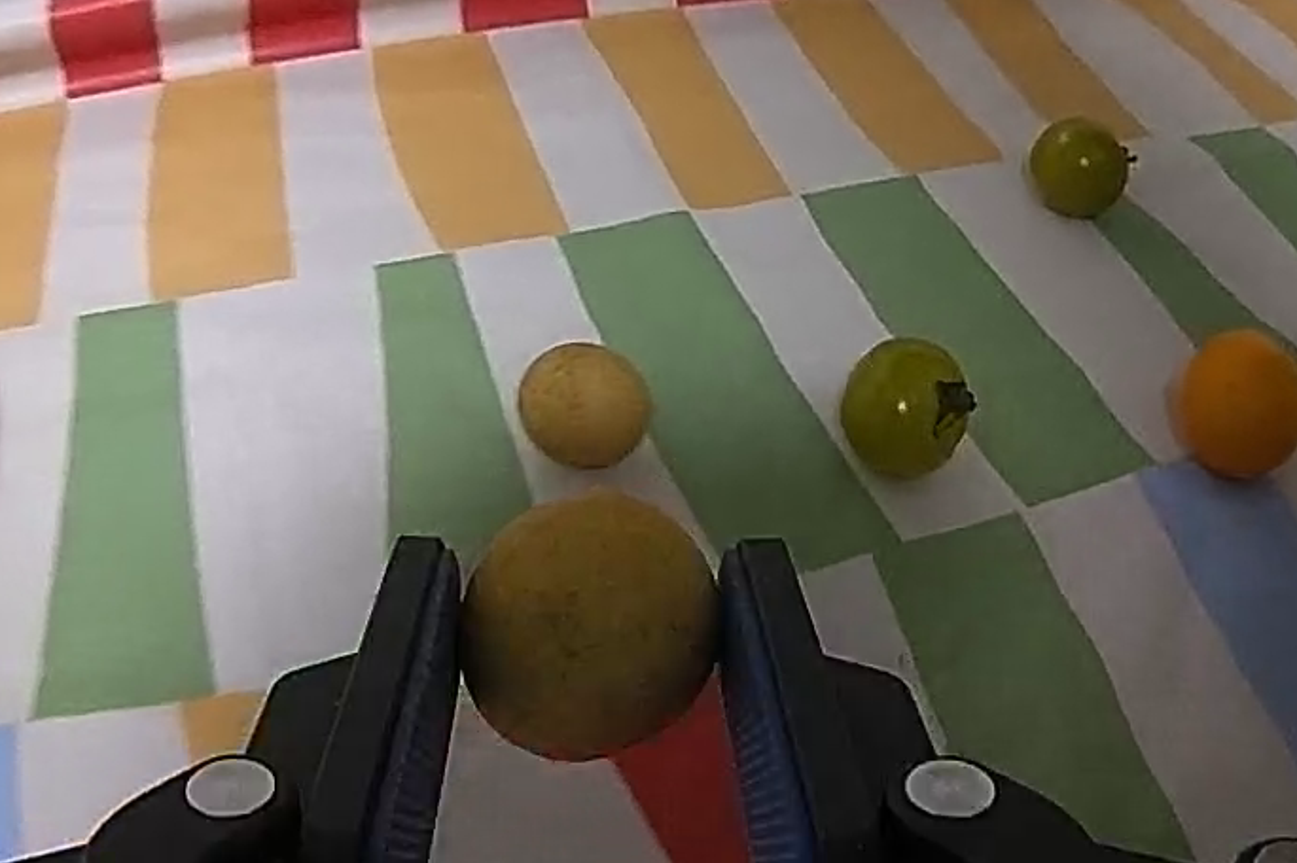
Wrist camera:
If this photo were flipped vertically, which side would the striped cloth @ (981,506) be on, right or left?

right

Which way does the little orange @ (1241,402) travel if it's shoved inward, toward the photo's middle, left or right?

left

